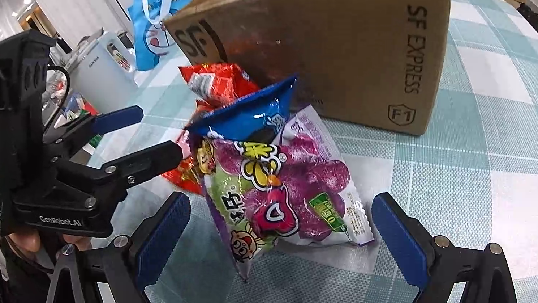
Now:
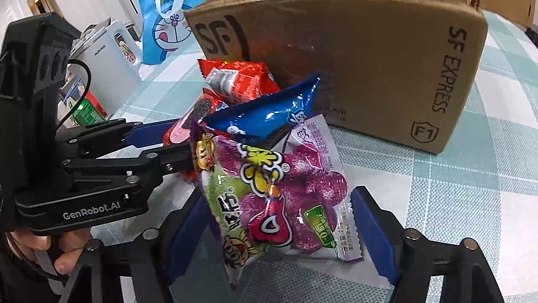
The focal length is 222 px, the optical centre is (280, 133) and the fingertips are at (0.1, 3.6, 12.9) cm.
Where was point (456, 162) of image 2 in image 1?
[440, 143]
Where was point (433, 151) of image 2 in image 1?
[415, 133]
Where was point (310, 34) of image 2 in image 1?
[278, 30]
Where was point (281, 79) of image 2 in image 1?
[259, 76]
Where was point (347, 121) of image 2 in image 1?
[325, 109]
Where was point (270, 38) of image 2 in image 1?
[243, 37]
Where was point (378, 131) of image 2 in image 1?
[357, 117]
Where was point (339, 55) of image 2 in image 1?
[308, 48]
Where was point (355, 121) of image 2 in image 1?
[333, 109]
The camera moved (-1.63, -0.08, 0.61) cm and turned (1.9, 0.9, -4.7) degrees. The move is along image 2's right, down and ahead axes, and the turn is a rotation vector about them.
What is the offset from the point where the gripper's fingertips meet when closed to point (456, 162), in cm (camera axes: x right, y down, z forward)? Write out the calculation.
In image 1: (440, 143)
Lens distortion: too large to triangulate
Depth by eye ≈ 11.9 cm
Right of the camera ≈ 12.4 cm
Down from the camera ≈ 2.0 cm
From the fingertips = (right, down, depth) - fingertips = (12.4, 2.0, 11.9) - (0.1, 3.6, 12.9) = (12.3, -1.6, -1.0) cm
Between the fingers? no
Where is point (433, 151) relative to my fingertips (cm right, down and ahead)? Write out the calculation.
In image 1: (415, 133)
Lens distortion: too large to triangulate
Depth by eye ≈ 12.6 cm
Right of the camera ≈ 10.5 cm
Down from the camera ≈ 1.2 cm
From the fingertips = (right, down, depth) - fingertips = (10.5, 1.2, 12.6) - (0.1, 3.6, 12.9) = (10.4, -2.4, -0.3) cm
Between the fingers? no
